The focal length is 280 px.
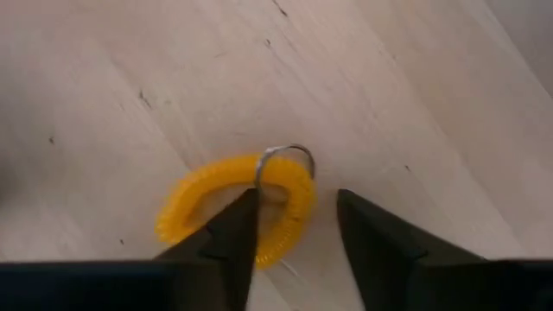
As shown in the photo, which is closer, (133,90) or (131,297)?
(131,297)

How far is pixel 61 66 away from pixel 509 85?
0.582ft

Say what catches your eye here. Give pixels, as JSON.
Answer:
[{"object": "metal ring", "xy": [289, 160]}]

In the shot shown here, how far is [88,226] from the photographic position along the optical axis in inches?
4.10

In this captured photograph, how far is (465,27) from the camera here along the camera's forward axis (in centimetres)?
11.4

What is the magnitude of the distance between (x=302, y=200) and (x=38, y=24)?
0.383 feet

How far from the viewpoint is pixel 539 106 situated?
116 millimetres

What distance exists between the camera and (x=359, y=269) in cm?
8.7

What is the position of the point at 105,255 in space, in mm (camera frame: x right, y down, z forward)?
(-63, 38, 104)

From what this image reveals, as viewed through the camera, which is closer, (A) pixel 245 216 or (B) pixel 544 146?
(A) pixel 245 216

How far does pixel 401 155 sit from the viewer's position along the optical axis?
11.2 cm

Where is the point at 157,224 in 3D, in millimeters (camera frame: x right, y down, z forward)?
(-41, 25, 98)

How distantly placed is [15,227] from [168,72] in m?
0.080

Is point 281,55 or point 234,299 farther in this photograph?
point 281,55

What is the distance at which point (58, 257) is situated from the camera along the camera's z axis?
103mm

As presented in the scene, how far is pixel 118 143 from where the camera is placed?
10.5cm

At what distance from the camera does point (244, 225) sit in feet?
0.242

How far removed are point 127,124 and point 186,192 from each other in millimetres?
36
